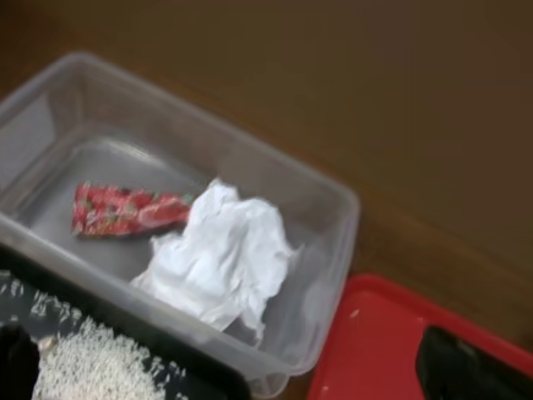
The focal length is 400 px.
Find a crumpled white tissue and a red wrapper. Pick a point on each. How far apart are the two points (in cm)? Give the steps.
Crumpled white tissue: pixel (217, 260), depth ~ 36.9 cm
Red wrapper: pixel (126, 211), depth ~ 41.3 cm
Gap in the image plane ~ 10.5 cm
Depth gap = 41.3 - 36.9 = 4.4 cm
Distance = sqrt(gap in the image plane**2 + depth gap**2) = sqrt(10.5**2 + 4.4**2) = 11.4 cm
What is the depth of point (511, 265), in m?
0.524
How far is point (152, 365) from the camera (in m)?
0.351
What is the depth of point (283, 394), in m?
0.368
